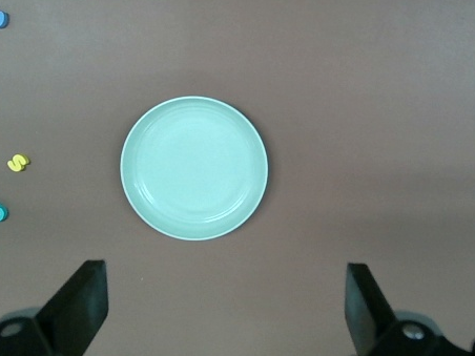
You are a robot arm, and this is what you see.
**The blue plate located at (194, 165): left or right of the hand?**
left

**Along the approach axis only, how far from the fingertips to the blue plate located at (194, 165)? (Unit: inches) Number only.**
15.9

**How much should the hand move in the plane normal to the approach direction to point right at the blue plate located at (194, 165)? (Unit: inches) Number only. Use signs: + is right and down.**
-2.8, 1.7

